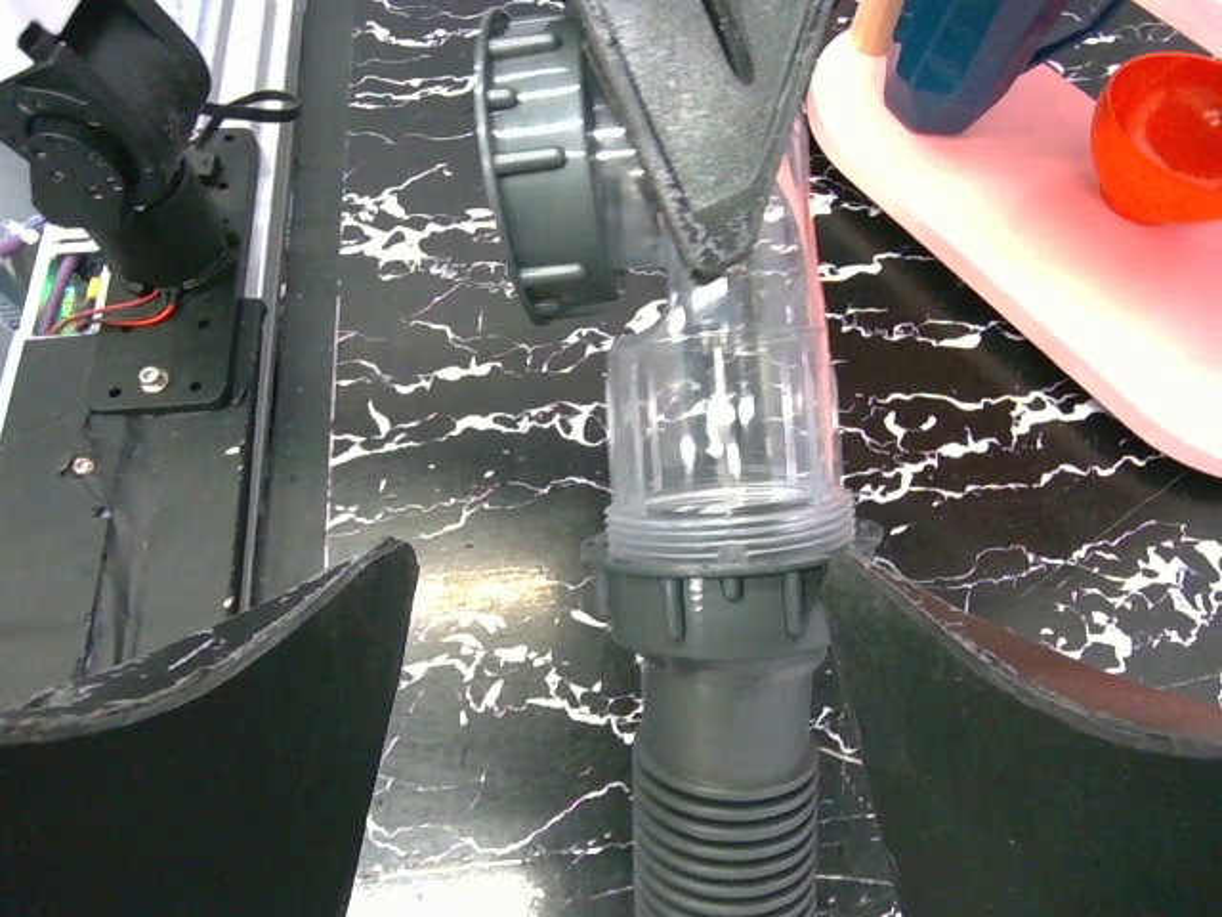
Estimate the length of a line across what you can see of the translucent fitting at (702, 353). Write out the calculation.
Real span ~ 4.8 cm
Endpoints: (610, 365), (826, 338)
Span in the image = sqrt((826 - 610)**2 + (365 - 338)**2) = 218 px
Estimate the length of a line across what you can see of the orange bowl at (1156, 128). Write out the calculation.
Real span ~ 9.5 cm
Endpoints: (1156, 54), (1156, 224)
Span in the image = 224 - 54 = 170 px
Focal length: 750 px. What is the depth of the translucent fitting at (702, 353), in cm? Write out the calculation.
Depth = focal length * real span / span in the image = 750 * 4.8 / 218 = 16.5 cm
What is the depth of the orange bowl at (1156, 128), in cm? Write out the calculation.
Depth = focal length * real span / span in the image = 750 * 9.5 / 170 = 41.9 cm
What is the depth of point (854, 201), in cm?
48.4
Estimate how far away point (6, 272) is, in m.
0.419
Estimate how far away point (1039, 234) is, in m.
0.444
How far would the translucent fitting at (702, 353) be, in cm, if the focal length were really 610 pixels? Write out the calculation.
Depth = focal length * real span / span in the image = 610 * 4.8 / 218 = 13.4 cm
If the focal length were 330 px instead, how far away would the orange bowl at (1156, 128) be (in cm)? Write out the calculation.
Depth = focal length * real span / span in the image = 330 * 9.5 / 170 = 18.4 cm
